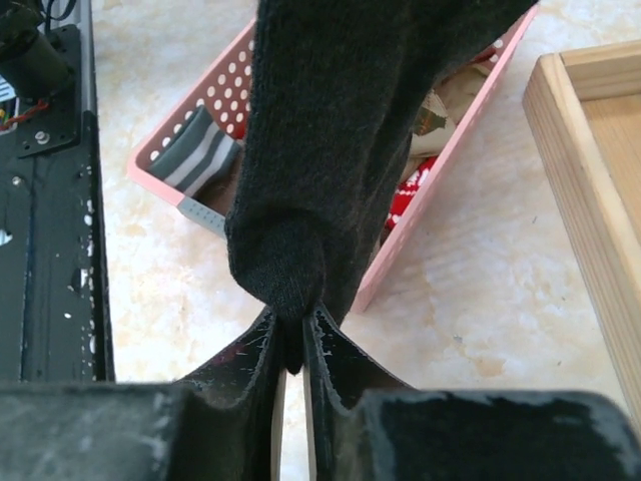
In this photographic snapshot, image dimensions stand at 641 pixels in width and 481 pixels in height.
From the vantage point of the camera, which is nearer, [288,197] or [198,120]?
[288,197]

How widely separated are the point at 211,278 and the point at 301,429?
5.63 inches

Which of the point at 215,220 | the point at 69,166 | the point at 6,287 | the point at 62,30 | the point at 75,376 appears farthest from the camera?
the point at 62,30

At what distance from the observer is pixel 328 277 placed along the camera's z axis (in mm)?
134

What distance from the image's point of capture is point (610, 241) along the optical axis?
290mm

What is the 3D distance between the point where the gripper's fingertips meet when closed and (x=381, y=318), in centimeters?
19.7

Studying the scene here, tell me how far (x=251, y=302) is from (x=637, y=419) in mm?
276

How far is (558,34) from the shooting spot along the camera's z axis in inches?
17.07

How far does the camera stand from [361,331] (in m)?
0.33

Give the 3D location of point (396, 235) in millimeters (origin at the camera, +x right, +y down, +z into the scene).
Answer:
(46, -3, 269)

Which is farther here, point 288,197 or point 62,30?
point 62,30

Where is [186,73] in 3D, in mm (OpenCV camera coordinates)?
(-150, -187, 480)

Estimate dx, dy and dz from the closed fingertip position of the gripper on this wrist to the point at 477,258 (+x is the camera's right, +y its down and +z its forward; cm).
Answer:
(13.2, -0.8, 19.6)

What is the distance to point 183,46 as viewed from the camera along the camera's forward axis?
501mm

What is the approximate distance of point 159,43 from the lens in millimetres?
510

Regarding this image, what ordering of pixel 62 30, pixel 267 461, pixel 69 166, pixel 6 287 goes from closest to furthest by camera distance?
pixel 267 461 < pixel 6 287 < pixel 69 166 < pixel 62 30

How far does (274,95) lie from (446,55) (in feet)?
0.15

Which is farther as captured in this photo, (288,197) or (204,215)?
(204,215)

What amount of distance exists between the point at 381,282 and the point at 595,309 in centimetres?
15.4

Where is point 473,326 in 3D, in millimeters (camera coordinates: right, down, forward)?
(113, 63, 323)

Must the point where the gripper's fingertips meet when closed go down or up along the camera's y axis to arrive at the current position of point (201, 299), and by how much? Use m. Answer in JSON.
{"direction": "down", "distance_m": 0.027}

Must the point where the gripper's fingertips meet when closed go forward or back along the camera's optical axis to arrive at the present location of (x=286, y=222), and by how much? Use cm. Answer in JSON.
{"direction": "back", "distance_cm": 3.4}

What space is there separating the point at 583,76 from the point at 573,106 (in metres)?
0.05

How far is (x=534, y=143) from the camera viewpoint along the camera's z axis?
383mm

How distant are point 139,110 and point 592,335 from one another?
0.47 meters

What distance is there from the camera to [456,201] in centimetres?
36.8

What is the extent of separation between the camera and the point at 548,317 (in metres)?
0.32
